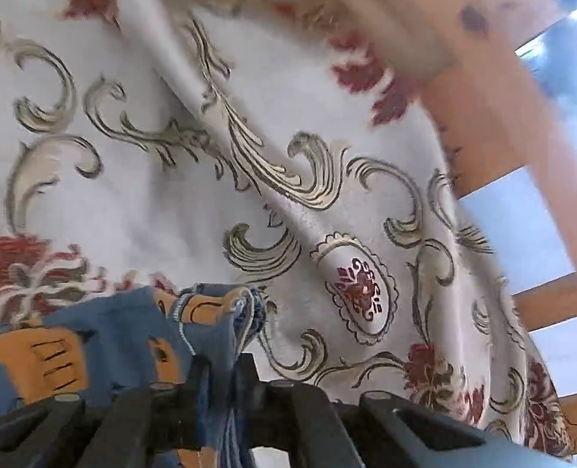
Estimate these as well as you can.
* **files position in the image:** Not in frame.
* **bedspread in frame:** Yes.
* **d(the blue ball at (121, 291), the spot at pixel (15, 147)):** No blue ball visible.
